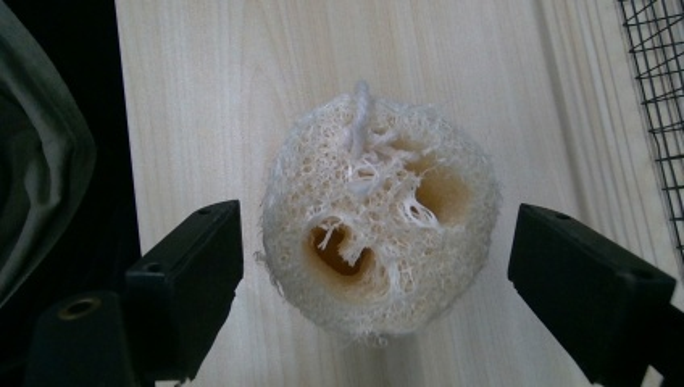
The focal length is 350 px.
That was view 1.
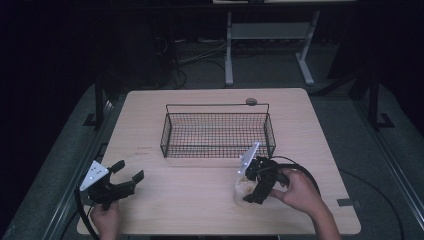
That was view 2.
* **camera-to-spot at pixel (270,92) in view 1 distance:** 17.2 cm
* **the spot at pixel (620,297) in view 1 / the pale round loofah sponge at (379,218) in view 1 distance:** 4.9 cm
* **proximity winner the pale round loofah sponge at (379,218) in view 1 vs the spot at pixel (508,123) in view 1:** the pale round loofah sponge at (379,218) in view 1
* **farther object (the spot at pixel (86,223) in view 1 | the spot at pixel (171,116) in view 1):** the spot at pixel (86,223) in view 1
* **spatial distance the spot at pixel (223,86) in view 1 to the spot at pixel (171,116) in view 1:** 3.0 cm
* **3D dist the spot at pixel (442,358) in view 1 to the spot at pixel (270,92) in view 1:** 14.9 cm
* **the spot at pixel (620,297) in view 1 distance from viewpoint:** 6.3 cm
